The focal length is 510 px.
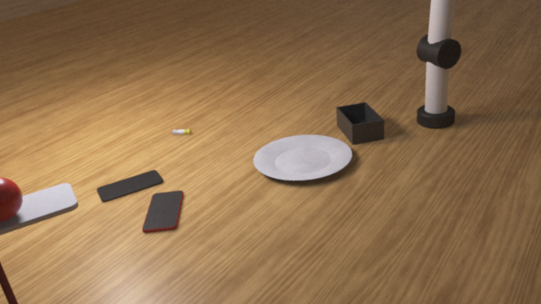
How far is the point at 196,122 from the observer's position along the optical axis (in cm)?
148.1

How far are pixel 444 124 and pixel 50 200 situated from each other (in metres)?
0.94

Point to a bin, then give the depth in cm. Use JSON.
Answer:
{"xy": [360, 129], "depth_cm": 122.8}

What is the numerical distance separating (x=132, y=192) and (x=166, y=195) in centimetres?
9.2

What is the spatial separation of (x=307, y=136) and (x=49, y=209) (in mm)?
714

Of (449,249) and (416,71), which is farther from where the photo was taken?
(416,71)

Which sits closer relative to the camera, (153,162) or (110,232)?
(110,232)

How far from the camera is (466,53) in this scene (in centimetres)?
178.8

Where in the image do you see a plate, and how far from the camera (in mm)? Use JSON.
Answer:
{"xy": [302, 157], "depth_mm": 1202}

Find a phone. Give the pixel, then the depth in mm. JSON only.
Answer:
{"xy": [129, 186], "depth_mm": 1155}

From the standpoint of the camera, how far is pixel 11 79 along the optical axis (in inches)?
83.31

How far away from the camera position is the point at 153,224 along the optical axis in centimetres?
100.3

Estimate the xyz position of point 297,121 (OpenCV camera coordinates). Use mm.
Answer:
(75, -84, 1408)

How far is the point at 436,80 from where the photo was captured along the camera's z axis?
1.24 meters

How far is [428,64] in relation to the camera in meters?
1.23

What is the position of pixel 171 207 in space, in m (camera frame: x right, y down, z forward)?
(-0.206, 0.115, 1.054)

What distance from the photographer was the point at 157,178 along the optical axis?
117.7cm

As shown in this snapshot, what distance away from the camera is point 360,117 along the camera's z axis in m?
1.35

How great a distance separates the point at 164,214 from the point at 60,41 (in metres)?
2.03
